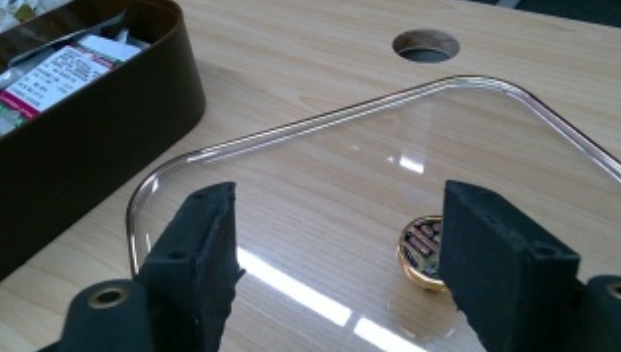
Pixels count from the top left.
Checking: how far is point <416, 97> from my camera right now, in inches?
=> 11.3
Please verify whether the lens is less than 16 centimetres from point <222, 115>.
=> no
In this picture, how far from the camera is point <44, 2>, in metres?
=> 0.322
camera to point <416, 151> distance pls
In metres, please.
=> 0.253
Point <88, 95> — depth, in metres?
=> 0.206
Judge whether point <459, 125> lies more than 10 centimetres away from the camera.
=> yes
